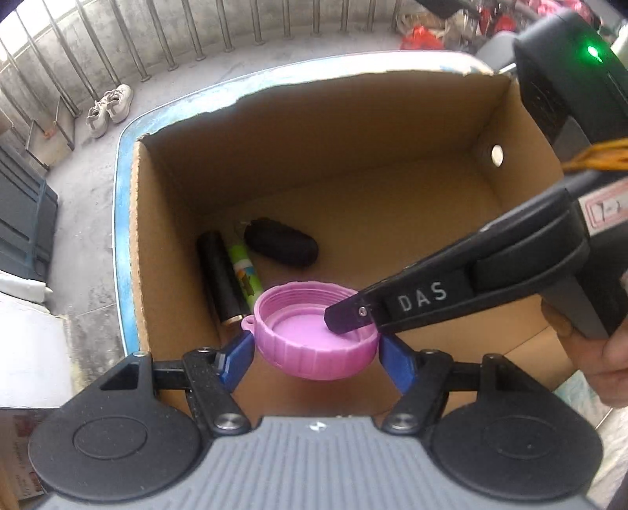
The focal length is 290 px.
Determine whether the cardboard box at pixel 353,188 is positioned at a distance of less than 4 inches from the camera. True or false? false
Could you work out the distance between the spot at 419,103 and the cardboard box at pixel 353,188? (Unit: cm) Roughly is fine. approx. 10 centimetres
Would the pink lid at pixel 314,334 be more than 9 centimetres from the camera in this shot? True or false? true
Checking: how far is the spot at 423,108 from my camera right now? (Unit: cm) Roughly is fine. approx. 20 centimetres
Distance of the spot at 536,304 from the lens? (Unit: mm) approx. 223 millimetres
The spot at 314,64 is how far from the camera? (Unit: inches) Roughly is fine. approx. 13 inches
